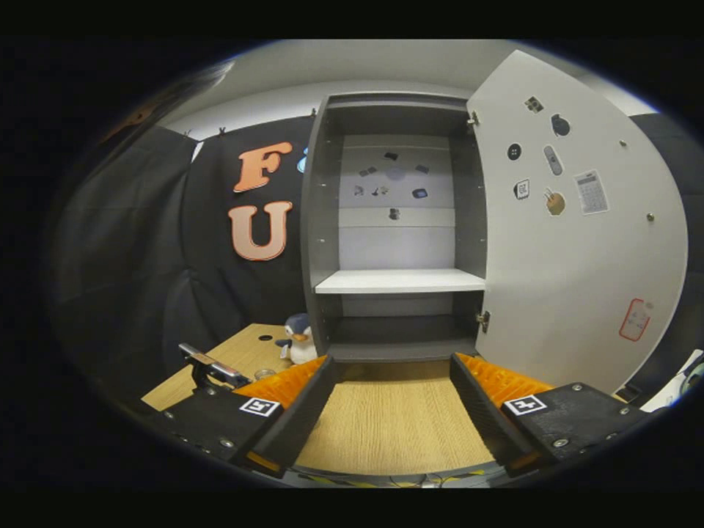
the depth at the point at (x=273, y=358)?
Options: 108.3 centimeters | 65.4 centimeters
65.4 centimeters
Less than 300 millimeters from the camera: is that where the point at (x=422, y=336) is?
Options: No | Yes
No
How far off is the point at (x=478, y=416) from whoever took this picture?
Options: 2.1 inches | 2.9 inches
2.9 inches
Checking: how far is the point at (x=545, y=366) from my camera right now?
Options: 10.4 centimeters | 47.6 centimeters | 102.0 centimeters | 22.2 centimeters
22.2 centimeters
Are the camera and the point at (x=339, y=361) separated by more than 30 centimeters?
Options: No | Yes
Yes
